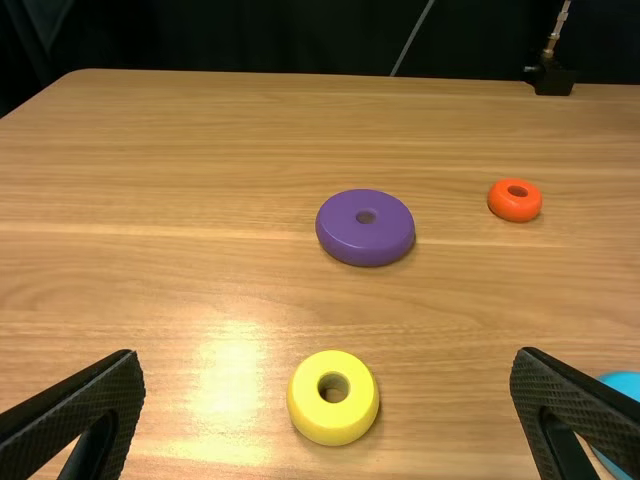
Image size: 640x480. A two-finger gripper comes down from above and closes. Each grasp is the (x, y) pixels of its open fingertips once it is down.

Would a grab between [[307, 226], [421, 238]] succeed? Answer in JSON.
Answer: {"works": true}

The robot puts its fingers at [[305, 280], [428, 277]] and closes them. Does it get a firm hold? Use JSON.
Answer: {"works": false, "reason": "misses"}

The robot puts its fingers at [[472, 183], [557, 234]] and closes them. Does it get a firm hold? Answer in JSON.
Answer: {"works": true}

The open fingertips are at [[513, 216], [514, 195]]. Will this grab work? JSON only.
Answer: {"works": false, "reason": "too_narrow"}

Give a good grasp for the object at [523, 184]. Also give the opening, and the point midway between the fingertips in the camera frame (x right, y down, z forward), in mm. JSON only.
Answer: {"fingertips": [[475, 193], [550, 218]], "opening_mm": 64, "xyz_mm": [164, -28, 339]}

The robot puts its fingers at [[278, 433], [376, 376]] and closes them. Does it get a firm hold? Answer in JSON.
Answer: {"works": true}

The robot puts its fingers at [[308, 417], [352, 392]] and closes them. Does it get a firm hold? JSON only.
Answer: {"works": false, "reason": "too_narrow"}

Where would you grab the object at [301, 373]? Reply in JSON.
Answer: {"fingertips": [[267, 399], [397, 409]]}

